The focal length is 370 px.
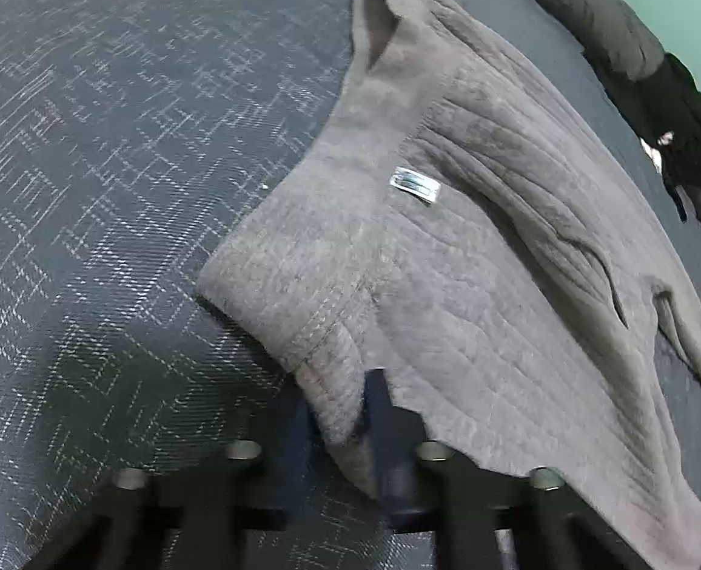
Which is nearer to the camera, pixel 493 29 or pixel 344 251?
pixel 344 251

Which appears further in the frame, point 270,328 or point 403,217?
point 403,217

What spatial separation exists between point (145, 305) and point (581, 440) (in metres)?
0.22

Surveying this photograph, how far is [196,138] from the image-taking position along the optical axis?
129 mm

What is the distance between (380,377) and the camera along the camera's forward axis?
0.11 m

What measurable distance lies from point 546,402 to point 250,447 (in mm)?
147

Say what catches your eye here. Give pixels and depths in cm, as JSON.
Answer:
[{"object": "blue bed sheet", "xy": [62, 138], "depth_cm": 10.1}, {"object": "small label", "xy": [417, 185], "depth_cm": 14.7}]

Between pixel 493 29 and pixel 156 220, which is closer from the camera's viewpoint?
pixel 156 220

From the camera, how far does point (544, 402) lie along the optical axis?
0.515 ft

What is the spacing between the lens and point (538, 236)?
0.17 m

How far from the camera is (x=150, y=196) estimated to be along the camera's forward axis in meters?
0.11

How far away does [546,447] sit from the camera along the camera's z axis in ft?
0.49

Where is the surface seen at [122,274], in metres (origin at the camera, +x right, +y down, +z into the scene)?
(-0.072, -0.003, 0.103)

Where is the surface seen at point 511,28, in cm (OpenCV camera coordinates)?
(21.7, -33.5, 37.5)

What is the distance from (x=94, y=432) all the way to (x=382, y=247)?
0.11 metres

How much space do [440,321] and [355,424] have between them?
54mm

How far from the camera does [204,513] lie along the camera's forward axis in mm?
52

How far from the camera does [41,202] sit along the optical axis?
0.304 feet
